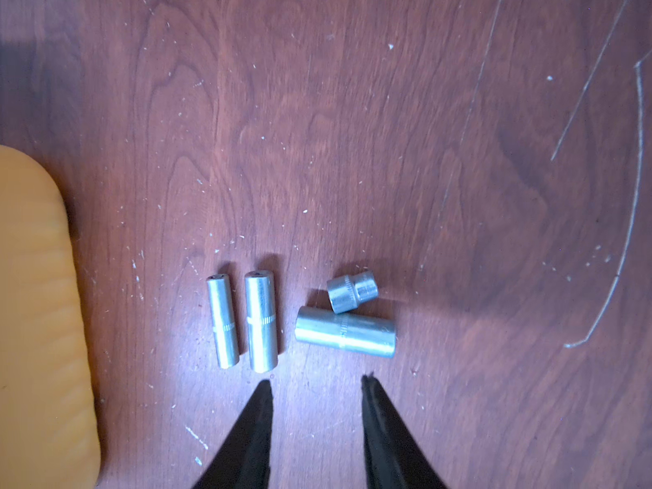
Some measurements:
**Question:** Is a leftward move in the image the correct choice for getting from the slim socket at (218, 282) to the short socket at (351, 291)?
**Answer:** no

**Question:** In image pixel coordinates, with x growing rightward, does the short socket at (351, 291) have a larger x value than the slim socket at (218, 282)?
**Answer:** yes

